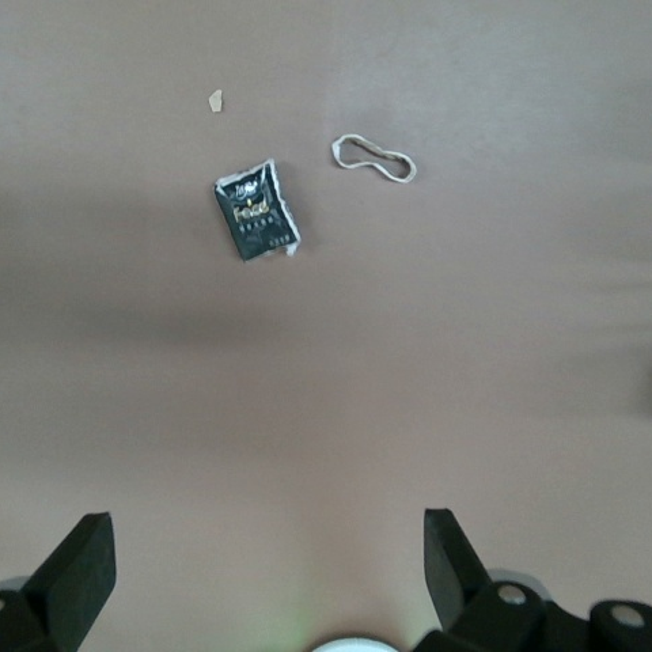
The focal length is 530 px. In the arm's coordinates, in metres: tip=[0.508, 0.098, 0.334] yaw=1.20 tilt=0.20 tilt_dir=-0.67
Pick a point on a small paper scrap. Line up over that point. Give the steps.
Small paper scrap: pixel (215, 101)
Going straight down, the gripper lands at: (310, 281)
Error right in the image: about -0.078 m
Error up in the image: about 0.157 m
Image right, in the arm's axes = (cos(yaw), sin(yaw)) = (cos(1.20), sin(1.20)) = (0.362, 0.932)
Image up, in the arm's axes = (-sin(yaw), cos(yaw)) = (-0.932, 0.362)
Move = error right * image right + error up * image up = -0.078 * (0.362, 0.932) + 0.157 * (-0.932, 0.362) = (-0.175, -0.016) m
Target = tip + move = (0.508, 0.098) + (-0.175, -0.016) = (0.333, 0.082) m
Length of the move = sqrt((-0.175)^2 + (-0.016)^2) = 0.176 m
Lined up before moving (within 0.02 m)? 0.176 >= 0.02, so no
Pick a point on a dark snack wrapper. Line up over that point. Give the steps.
Dark snack wrapper: pixel (251, 203)
Going straight down, the gripper lands at: (310, 281)
Error right in the image: about -0.046 m
Error up in the image: about 0.075 m
Image right, in the arm's axes = (cos(yaw), sin(yaw)) = (cos(1.20), sin(1.20)) = (0.362, 0.932)
Image up, in the arm's axes = (-sin(yaw), cos(yaw)) = (-0.932, 0.362)
Move = error right * image right + error up * image up = -0.046 * (0.362, 0.932) + 0.075 * (-0.932, 0.362) = (-0.087, -0.016) m
Target = tip + move = (0.508, 0.098) + (-0.087, -0.016) = (0.421, 0.082) m
Length of the move = sqrt((-0.087)^2 + (-0.016)^2) = 0.088 m
Lined up before moving (within 0.02 m)? 0.088 >= 0.02, so no
